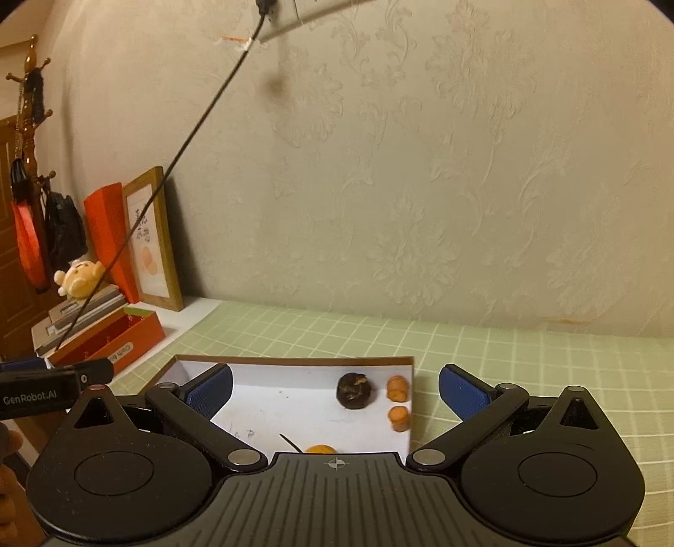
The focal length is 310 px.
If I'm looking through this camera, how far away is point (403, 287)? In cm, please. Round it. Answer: 46 centimetres
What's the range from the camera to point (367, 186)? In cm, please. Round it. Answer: 42 centimetres
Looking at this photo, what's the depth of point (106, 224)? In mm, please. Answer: 715 millimetres
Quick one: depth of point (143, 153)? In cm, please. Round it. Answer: 65 centimetres
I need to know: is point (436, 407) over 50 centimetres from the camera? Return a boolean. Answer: False
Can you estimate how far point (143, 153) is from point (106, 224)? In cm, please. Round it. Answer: 24 centimetres
